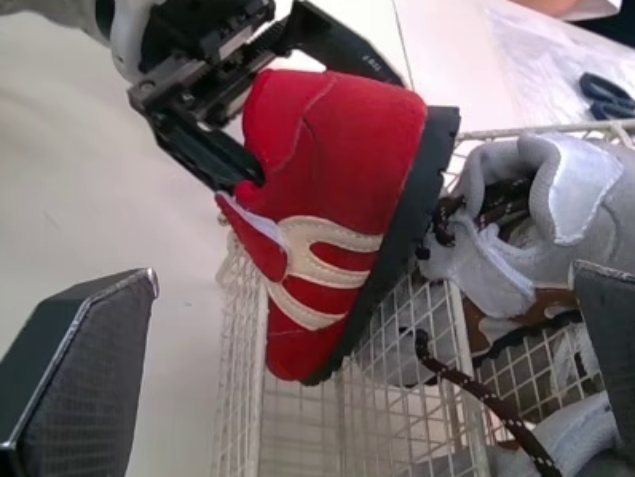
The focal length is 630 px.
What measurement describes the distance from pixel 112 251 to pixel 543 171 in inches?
9.17

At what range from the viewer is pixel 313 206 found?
207 millimetres

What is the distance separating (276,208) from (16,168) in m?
0.202

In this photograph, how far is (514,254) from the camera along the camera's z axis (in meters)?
0.211

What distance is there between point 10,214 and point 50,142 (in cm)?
5.6

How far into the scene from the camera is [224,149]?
0.734 feet

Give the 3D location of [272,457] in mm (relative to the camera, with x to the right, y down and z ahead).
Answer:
(-23, 110, 309)

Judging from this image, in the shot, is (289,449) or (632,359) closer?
(632,359)

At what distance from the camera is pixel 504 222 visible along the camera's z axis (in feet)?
0.725

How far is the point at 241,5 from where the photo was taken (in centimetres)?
25.1

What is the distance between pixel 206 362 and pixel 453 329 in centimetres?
15.0

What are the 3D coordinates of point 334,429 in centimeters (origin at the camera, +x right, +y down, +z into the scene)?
(0.9, 10.3, 33.1)

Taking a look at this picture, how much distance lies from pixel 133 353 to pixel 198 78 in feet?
0.576

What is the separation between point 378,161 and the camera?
0.636 feet

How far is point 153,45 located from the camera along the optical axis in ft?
0.830

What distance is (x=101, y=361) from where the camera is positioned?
0.258ft

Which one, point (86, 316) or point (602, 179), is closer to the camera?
point (86, 316)

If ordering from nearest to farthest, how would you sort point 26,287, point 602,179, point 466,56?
point 602,179
point 26,287
point 466,56

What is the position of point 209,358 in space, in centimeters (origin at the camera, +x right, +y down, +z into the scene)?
(-5.7, 6.3, 32.6)

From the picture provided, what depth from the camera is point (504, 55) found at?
0.643 m

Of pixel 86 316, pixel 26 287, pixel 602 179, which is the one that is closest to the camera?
pixel 86 316

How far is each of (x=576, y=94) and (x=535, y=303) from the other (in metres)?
0.503

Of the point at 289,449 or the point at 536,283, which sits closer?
the point at 536,283
